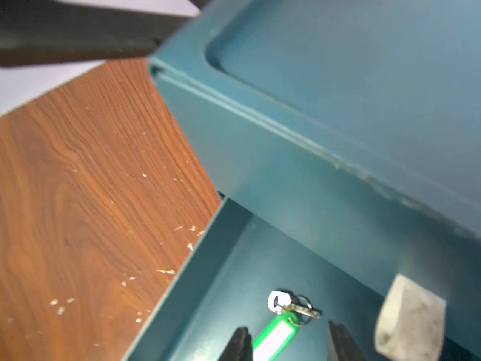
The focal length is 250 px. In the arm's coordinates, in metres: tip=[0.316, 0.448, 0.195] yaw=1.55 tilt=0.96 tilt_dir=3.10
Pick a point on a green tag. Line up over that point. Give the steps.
Green tag: at (273, 341)
Where the gripper would land: (269, 342)
Gap right in the image ~ 0.004 m
Gap up in the image ~ 0.000 m
Image right, in the arm's axes = (cos(yaw), sin(yaw)) = (cos(1.55), sin(1.55)) = (0.021, 1.000)
Image up, in the arm's axes = (-sin(yaw), cos(yaw)) = (-1.000, 0.021)
Move = gap right * image right + gap up * image up = 0.004 * (0.021, 1.000) + 0.000 * (-1.000, 0.021) = (0.000, 0.004) m
New position = tip + move = (0.316, 0.448) + (0.000, 0.004) = (0.316, 0.452) m
Distance to move = sqrt(0.000**2 + 0.004**2) = 0.004 m
Lined up already (within 0.02 m)? 0.004 < 0.02, so yes
